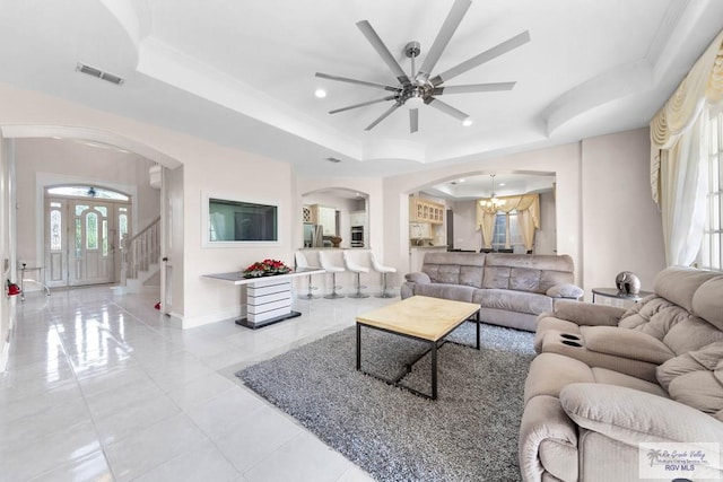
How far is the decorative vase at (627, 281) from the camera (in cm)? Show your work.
Edge pixels: (615, 283), (640, 283)
Physical span ≈ 26.6 cm
Apparent span = 640 - 615 = 25 px
Focal length ≈ 270 px
Distance = focal length · physical span / apparent span = 270 · 26.6 / 25 = 287.3 cm
